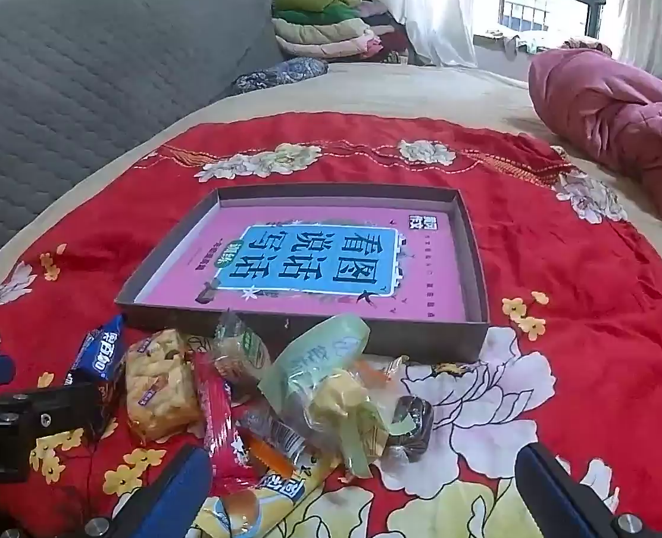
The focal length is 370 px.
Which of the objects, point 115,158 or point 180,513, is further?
point 115,158

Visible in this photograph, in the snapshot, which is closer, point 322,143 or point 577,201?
point 577,201

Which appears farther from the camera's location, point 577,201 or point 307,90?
point 307,90

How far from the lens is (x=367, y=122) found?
691 mm

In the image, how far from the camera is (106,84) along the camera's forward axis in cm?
72.3

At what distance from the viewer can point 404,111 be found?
0.81 m

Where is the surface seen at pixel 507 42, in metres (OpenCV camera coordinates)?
(1.242, -1.808, 2.166)

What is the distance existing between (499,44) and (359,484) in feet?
9.94

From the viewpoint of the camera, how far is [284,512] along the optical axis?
0.501 feet

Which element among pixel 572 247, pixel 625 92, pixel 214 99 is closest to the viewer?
pixel 572 247

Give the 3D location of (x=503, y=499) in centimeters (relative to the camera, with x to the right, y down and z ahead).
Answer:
(8.9, 11.7, 14.6)

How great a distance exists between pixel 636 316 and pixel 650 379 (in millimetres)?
85

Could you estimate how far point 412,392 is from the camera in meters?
0.22

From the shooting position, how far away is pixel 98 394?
5.23 inches

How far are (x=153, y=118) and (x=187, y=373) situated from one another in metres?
0.96

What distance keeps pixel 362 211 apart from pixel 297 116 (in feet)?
1.39

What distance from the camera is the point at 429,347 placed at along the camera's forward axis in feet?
0.78

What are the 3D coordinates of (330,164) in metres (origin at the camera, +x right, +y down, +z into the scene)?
(-0.003, -0.153, 0.521)

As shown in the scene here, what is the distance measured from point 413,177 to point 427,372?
0.32 meters

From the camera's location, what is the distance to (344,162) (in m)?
0.53

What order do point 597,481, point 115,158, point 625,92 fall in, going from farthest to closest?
point 115,158
point 625,92
point 597,481

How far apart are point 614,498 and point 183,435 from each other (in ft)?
0.90

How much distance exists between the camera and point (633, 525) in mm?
44
